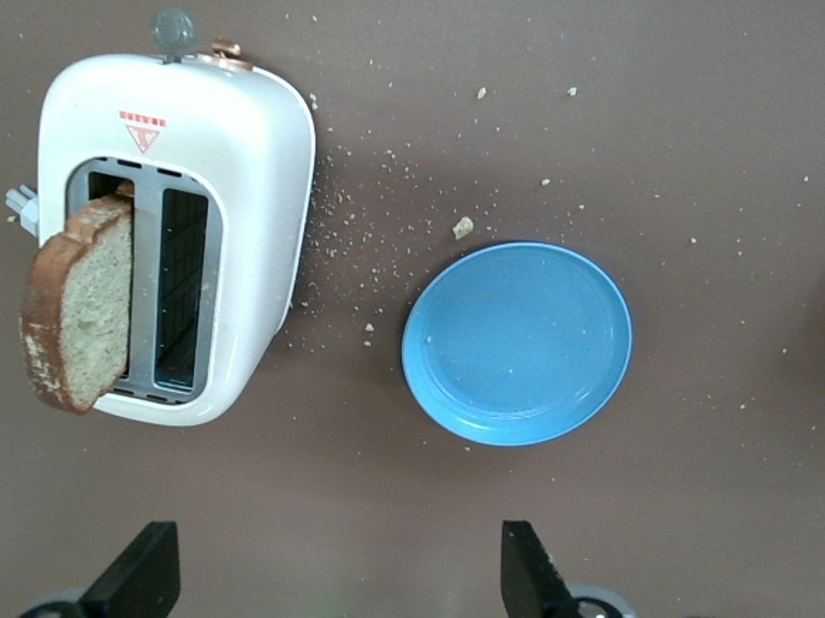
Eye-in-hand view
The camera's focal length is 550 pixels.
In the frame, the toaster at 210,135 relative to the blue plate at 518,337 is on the left.
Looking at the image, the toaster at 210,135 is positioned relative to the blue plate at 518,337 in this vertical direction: up.
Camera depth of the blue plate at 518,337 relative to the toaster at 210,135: farther.
